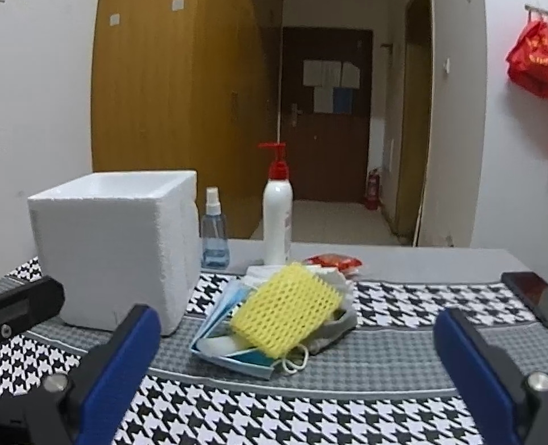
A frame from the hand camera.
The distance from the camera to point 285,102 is 381.3 centimeters.
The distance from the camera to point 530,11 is 98.2 centimeters.
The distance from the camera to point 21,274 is 48.1 centimeters.
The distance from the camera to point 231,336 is 33.6 centimeters.
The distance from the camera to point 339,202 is 401.7 centimeters.
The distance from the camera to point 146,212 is 32.5 centimeters.
